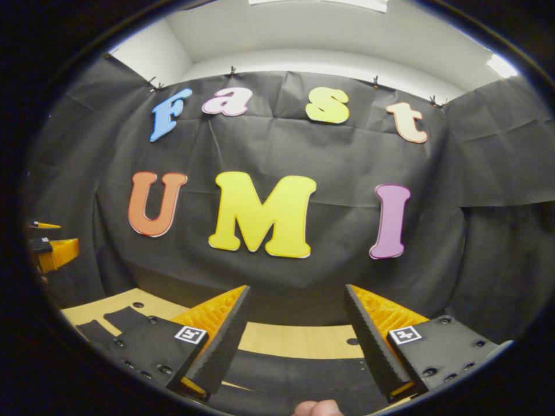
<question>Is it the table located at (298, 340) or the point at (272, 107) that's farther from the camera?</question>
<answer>the point at (272, 107)</answer>
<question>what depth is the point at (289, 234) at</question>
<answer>approximately 58.0 cm</answer>
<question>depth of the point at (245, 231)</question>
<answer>approximately 58.8 cm</answer>
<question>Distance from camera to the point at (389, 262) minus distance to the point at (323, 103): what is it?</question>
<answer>approximately -11.5 cm</answer>
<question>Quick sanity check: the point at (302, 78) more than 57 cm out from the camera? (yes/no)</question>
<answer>yes</answer>
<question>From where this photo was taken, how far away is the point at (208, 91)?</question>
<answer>approximately 66.2 cm</answer>
